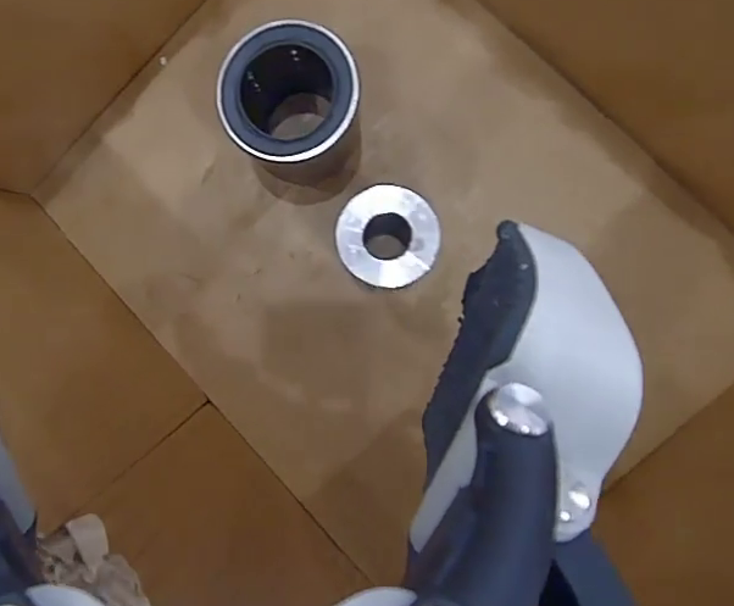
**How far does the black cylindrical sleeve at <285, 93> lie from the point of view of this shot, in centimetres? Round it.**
Roughly 25 cm.

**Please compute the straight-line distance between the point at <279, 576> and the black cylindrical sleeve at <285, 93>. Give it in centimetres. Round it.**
It's about 20 cm.

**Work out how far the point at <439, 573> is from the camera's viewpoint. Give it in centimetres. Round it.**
The point at <439, 573> sits about 7 cm away.

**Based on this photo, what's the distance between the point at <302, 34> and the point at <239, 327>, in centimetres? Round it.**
About 14 cm apart.

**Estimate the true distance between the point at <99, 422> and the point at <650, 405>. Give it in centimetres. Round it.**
Around 23 cm.

